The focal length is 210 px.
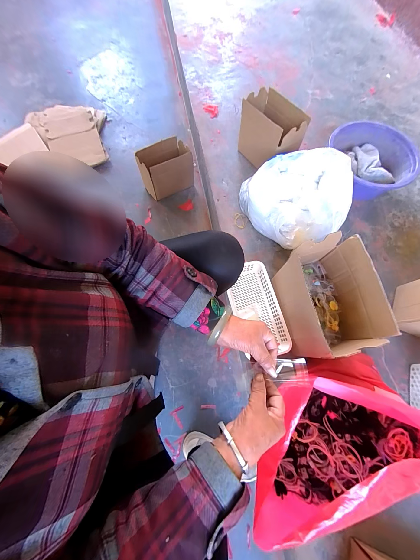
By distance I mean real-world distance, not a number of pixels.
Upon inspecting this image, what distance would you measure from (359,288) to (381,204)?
0.47m

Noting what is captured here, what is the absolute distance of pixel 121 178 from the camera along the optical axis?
1.07 meters

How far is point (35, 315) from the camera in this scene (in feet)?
0.62

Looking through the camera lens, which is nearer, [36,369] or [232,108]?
[36,369]

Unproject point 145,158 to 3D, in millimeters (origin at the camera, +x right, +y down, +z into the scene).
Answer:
(-265, -503, 870)

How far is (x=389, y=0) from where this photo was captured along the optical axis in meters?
1.12

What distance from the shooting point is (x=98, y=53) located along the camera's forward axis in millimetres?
1405

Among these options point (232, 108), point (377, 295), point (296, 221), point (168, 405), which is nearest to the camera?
point (377, 295)

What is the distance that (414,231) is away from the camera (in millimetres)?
741

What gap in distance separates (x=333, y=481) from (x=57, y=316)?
1.874ft

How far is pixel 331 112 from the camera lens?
90.1cm

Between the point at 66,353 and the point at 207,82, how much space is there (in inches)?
50.90

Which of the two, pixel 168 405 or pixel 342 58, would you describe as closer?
pixel 168 405

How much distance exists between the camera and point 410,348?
61.6 centimetres

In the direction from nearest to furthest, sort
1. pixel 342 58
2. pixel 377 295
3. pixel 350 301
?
1. pixel 377 295
2. pixel 350 301
3. pixel 342 58

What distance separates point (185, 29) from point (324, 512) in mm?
1948

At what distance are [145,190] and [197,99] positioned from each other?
1.573 feet

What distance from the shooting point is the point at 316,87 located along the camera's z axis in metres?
0.98

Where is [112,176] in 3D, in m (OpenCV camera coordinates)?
(-0.492, -0.525, 1.062)

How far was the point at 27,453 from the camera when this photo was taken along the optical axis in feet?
0.56

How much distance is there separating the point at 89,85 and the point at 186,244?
161.4 centimetres

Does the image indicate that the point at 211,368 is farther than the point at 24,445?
Yes

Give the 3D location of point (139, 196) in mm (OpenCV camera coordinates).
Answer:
(-346, -410, 1037)
